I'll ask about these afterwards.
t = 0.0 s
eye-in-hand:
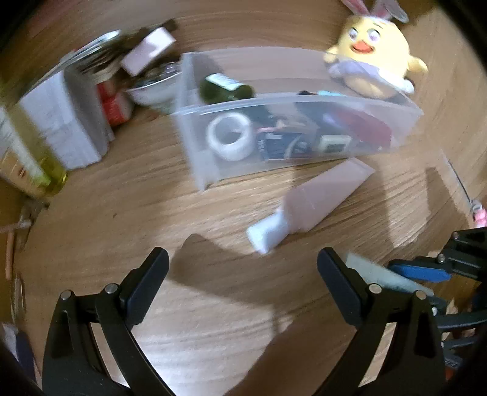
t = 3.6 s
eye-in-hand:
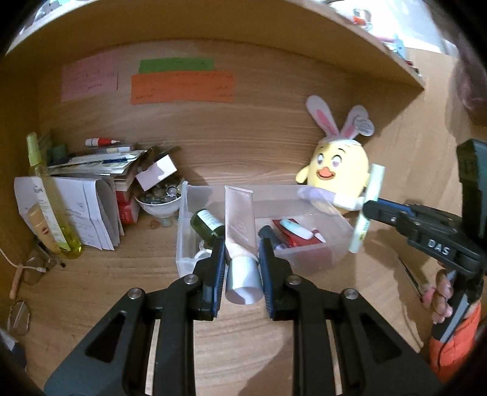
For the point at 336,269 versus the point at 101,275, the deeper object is the point at 336,269.
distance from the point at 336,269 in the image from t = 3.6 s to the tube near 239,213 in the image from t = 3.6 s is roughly 235 millimetres
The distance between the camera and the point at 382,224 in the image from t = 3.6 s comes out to 353 millimetres.
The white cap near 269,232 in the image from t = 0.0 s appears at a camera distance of 116 millimetres.
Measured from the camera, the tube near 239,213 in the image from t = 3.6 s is 153 millimetres away.
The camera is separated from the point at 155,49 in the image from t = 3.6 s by 238 millimetres.
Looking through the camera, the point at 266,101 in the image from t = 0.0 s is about 100 millimetres away.
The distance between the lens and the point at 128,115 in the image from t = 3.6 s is 292 millimetres.
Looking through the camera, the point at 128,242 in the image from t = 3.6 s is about 279 millimetres away.
